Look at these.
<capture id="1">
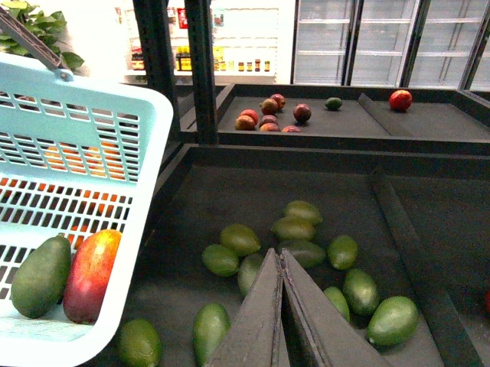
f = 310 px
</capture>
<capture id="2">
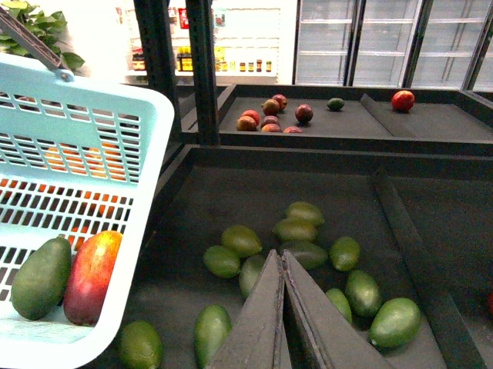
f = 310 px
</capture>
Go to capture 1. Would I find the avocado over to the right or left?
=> left
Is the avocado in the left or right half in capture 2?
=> left
